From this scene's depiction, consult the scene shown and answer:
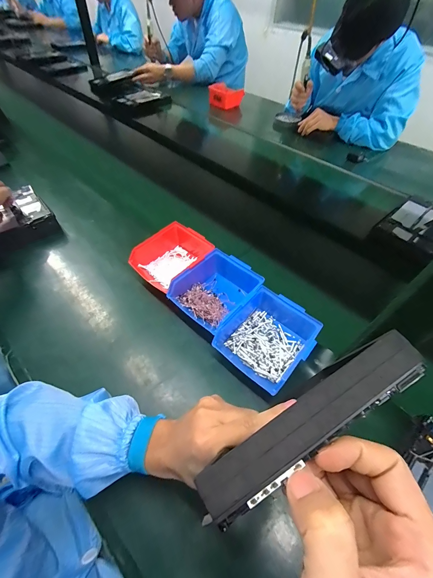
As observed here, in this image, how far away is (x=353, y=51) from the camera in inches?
30.91

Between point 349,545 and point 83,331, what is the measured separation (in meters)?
0.460

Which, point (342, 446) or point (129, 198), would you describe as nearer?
point (342, 446)

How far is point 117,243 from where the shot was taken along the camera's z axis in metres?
0.607

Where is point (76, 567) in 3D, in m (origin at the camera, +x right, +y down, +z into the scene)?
(-0.173, 0.346, 0.319)

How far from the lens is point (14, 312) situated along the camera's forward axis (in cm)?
49.9

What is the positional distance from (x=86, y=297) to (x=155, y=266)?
0.486 feet

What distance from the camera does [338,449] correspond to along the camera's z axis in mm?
144

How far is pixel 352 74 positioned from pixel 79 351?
4.148ft

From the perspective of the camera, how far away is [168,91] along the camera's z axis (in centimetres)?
148.4

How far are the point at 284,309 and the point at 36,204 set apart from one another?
63.1 centimetres

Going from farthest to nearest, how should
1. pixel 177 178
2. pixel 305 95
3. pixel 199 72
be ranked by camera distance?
pixel 199 72, pixel 305 95, pixel 177 178

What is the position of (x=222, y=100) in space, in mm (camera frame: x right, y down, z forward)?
(27, -854, 1165)

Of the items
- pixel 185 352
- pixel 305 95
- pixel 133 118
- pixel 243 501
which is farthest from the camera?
pixel 133 118

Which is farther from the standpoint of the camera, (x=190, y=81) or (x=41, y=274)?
(x=190, y=81)

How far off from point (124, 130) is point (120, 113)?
0.071m

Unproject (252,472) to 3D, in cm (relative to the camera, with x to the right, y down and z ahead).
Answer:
(2.0, 10.3, 14.4)

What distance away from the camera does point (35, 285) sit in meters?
0.532

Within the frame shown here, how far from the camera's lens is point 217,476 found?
14.8 cm

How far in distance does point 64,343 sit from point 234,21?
171.2cm

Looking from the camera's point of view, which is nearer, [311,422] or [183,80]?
[311,422]

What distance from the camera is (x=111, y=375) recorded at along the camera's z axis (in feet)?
1.329

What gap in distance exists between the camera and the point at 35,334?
464 millimetres
